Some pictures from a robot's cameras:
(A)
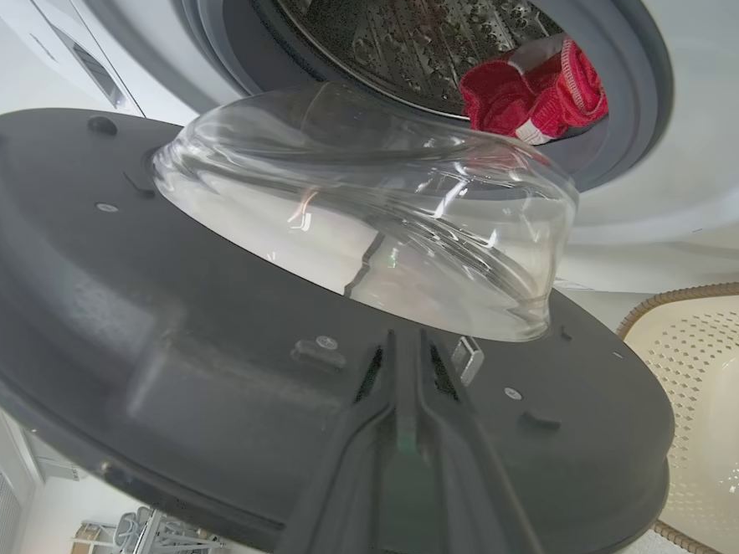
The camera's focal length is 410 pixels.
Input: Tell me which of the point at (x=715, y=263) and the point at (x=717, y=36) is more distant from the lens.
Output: The more distant is the point at (x=715, y=263).
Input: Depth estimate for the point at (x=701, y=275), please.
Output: About 39.3 cm.
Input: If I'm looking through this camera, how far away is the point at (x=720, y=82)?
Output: Somewhere near 17.4 cm.
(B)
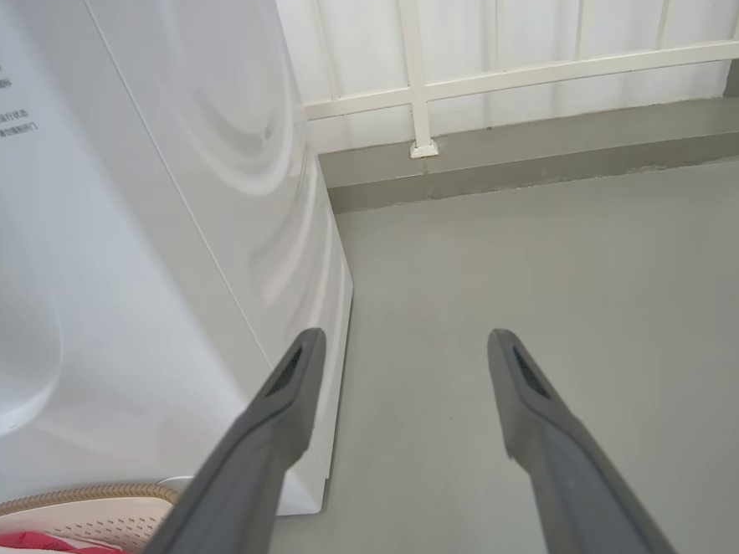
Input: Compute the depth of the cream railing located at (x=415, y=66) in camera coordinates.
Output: About 87.3 cm from the camera.
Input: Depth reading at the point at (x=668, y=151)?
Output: It's about 86.3 cm away.
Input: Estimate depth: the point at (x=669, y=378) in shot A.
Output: Estimated at 42.0 cm.
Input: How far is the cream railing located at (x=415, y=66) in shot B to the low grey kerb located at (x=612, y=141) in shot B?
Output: About 48.2 cm apart.
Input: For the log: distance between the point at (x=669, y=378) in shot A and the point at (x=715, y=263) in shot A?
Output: Around 13.9 cm, point to point.
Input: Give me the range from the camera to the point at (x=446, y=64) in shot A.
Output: 45.3 cm from the camera.
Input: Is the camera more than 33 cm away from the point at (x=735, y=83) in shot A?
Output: no
